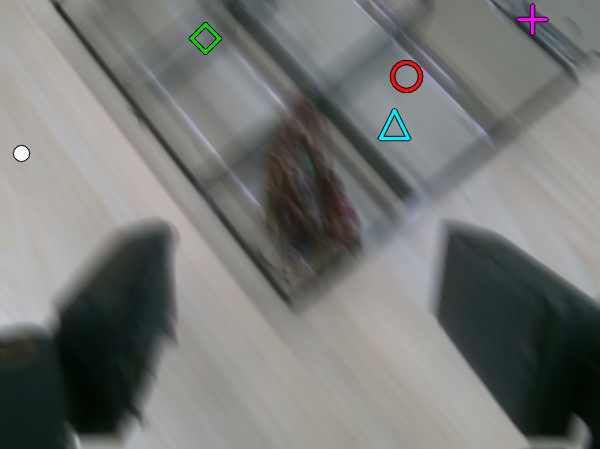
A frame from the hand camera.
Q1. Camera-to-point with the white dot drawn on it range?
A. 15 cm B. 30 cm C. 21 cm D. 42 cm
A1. C

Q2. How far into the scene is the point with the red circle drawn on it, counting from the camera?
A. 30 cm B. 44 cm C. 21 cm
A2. C

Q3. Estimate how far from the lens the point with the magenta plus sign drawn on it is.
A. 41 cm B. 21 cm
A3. B

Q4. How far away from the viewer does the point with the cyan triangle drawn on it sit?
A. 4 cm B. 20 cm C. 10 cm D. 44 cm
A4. B

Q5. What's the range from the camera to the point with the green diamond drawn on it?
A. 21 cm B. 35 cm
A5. A

